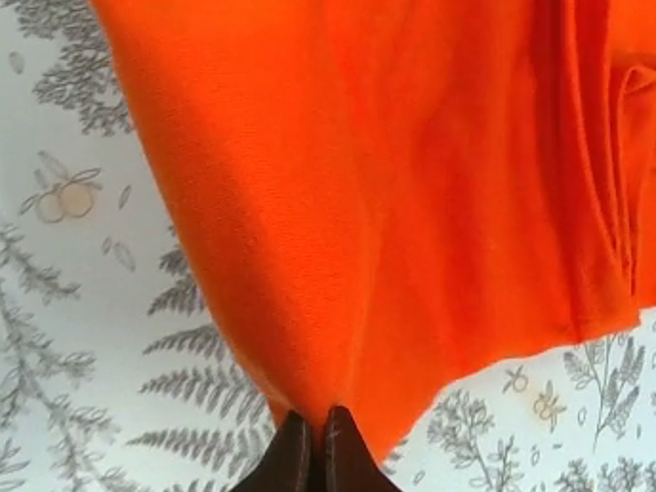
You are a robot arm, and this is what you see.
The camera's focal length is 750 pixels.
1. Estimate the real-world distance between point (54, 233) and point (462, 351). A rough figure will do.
14 centimetres.
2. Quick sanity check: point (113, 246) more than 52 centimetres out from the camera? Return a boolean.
False
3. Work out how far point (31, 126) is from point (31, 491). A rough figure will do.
11 centimetres.
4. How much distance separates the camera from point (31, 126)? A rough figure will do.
22 centimetres.
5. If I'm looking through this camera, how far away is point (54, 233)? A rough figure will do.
22 centimetres.
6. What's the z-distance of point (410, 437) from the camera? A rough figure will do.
26 centimetres.
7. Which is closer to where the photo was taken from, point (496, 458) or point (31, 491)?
Point (31, 491).
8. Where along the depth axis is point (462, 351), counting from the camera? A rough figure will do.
25 centimetres.
